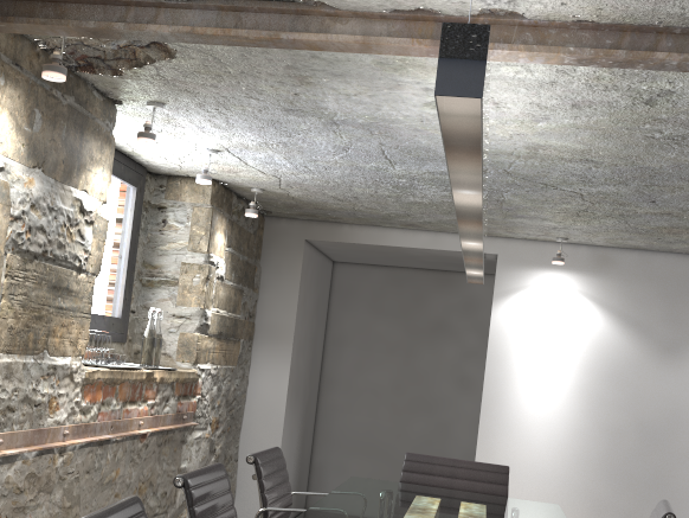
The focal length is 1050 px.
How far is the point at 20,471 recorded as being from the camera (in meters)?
3.62

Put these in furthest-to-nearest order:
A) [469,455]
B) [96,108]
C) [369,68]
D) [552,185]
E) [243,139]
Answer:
[469,455] > [552,185] > [243,139] > [96,108] > [369,68]

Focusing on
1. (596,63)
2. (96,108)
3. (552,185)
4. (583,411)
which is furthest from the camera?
(583,411)

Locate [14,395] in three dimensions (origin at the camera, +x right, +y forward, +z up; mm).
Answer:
(-1130, 3519, -465)

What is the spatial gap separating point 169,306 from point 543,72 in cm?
313

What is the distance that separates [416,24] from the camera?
287 centimetres

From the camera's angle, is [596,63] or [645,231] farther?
[645,231]

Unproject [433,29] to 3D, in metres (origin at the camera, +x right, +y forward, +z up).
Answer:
(0.24, 2.86, 0.61)

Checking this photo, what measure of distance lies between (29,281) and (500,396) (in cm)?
400

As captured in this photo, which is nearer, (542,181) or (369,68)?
(369,68)

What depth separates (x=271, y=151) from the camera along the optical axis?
4912 mm

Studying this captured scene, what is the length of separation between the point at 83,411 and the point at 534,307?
3600 mm

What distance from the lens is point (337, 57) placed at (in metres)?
3.31

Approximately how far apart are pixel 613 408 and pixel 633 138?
3.22 m

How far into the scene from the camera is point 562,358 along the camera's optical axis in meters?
6.86

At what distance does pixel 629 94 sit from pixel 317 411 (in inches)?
213

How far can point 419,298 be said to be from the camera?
27.5 ft

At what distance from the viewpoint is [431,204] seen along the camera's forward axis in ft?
19.6

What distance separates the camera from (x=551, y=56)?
9.17ft

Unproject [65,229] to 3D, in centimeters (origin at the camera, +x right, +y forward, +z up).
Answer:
(-102, 382, 11)

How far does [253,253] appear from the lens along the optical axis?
692 centimetres

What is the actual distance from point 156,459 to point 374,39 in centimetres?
304

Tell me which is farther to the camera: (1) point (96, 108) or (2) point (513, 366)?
(2) point (513, 366)
